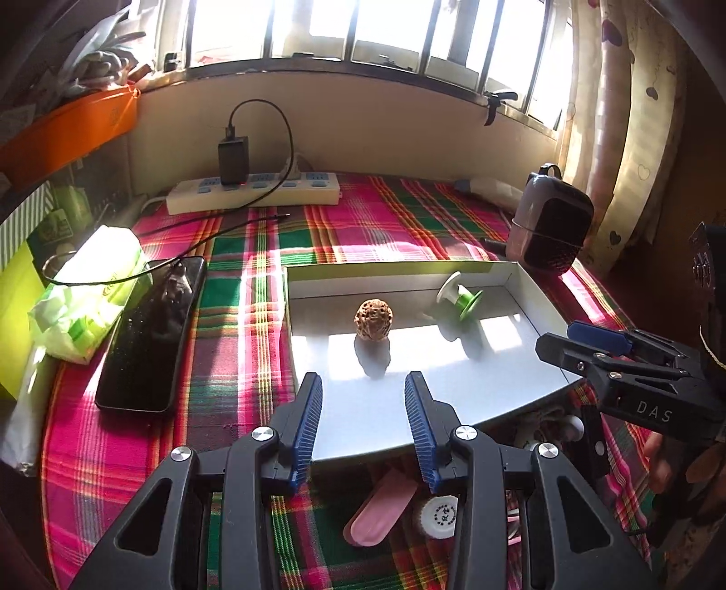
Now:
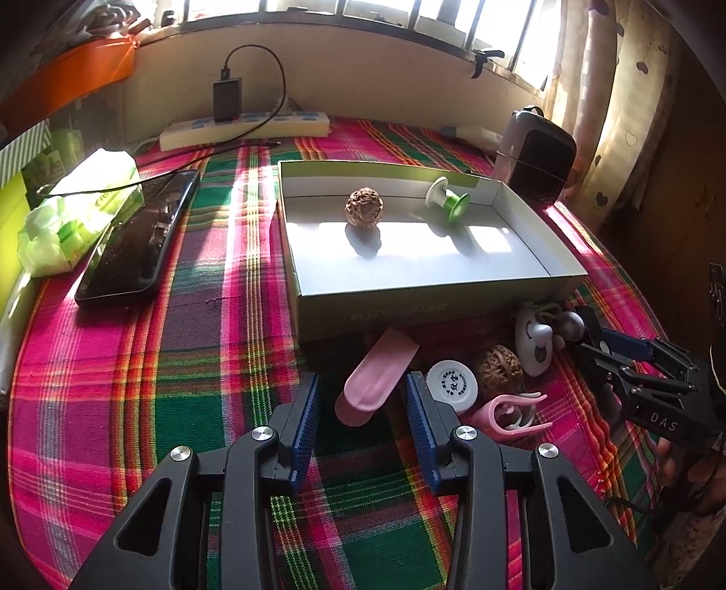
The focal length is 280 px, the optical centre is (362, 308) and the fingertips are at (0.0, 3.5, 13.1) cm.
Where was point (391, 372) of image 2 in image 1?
[392, 515]
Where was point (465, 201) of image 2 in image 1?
[478, 299]
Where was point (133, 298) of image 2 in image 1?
[153, 415]
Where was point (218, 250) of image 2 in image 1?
[230, 365]
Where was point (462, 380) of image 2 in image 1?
[453, 512]
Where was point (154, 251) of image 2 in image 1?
[168, 365]
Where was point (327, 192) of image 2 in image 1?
[337, 292]
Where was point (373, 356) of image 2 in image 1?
[376, 500]
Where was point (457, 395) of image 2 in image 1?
[446, 525]
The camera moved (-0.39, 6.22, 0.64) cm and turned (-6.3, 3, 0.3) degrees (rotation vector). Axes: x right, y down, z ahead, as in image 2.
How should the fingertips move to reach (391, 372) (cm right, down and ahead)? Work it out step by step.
In image 1: (392, 515)
Lens distortion: too large to triangulate
Depth ≈ 11.6 cm
Right of the camera = (x - centre x) * depth / focal length = (391 - 362) * 11.6 / 280 = 1.2 cm
Down from the camera = (y - centre y) * depth / focal length = (372 - 308) * 11.6 / 280 = 2.7 cm
From the fingertips = (right, down, depth) - fingertips = (1.2, 2.7, 11.6) - (0.0, 3.5, 13.1) = (1.2, -0.8, -1.5) cm
Is that point where the fingertips would close? maybe
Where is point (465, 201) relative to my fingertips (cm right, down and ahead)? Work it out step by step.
In image 1: (478, 299)
Lens distortion: too large to triangulate
Depth ≈ 22.4 cm
Right of the camera ≈ 9.1 cm
Down from the camera ≈ -9.5 cm
From the fingertips = (right, down, depth) - fingertips = (9.1, -9.5, 22.4) - (0.0, 3.5, 13.1) = (9.1, -13.0, 9.3) cm
Is that point where the fingertips would close? no
